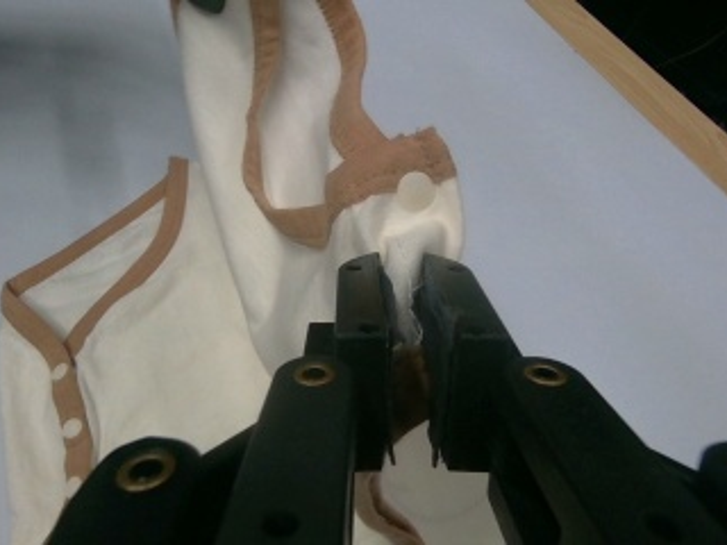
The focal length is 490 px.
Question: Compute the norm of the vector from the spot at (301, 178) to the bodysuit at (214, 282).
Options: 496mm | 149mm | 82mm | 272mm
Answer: 149mm

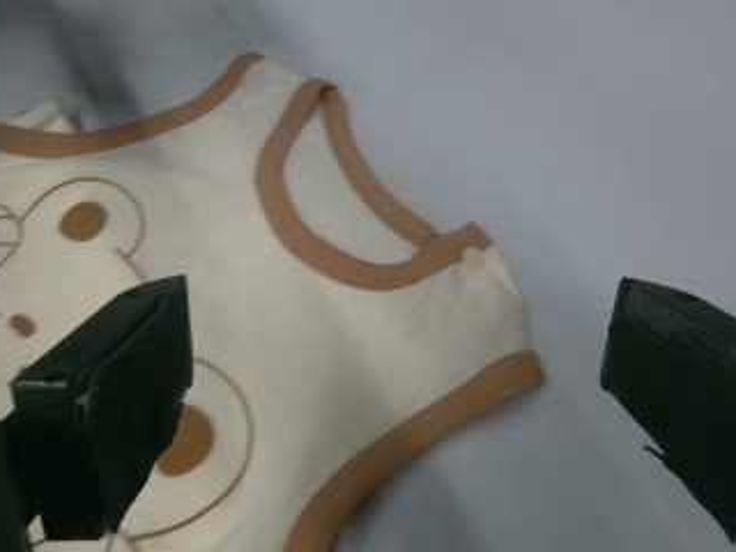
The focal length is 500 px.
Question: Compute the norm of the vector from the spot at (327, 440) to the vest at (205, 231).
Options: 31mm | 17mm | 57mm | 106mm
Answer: 106mm

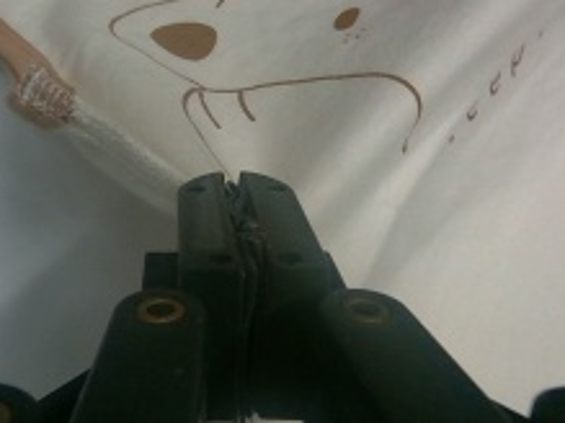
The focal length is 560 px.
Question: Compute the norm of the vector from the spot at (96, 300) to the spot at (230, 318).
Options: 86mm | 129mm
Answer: 86mm

